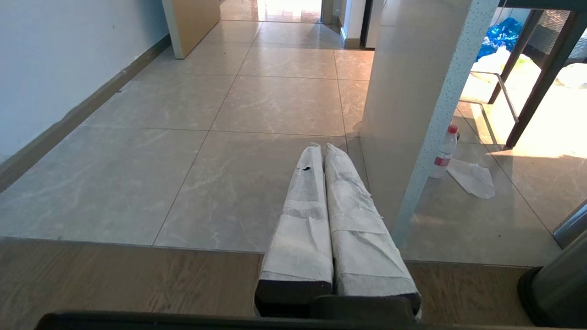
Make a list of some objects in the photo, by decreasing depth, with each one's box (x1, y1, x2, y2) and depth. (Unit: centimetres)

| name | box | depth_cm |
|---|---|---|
| wooden door | [162, 0, 220, 59] | 206.9 |
| blue plastic bag | [476, 17, 522, 62] | 204.8 |
| white paper tissue | [447, 159, 495, 199] | 114.0 |
| dark metal frame table | [488, 0, 587, 148] | 106.4 |
| plastic bottle with red cap | [430, 124, 458, 178] | 104.9 |
| gray metal trash can | [518, 231, 587, 328] | 69.8 |

